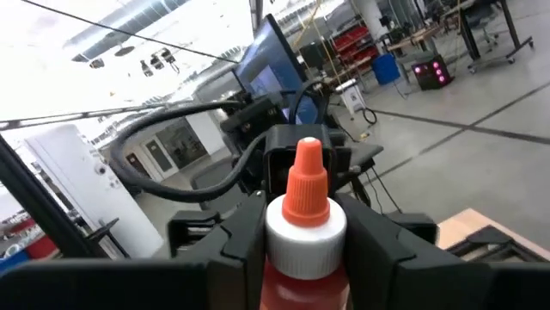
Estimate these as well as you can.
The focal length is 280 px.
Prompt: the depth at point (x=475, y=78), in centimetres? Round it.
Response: 404 cm.

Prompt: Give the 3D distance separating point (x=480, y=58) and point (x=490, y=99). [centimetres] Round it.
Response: Around 157 cm.

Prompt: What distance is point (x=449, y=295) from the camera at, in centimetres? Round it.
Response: 5 cm from the camera.

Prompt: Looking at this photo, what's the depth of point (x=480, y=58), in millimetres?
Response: I'd say 4340 mm.

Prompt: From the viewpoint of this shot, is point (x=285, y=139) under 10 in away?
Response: Yes.

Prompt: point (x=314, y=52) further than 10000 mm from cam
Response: No.

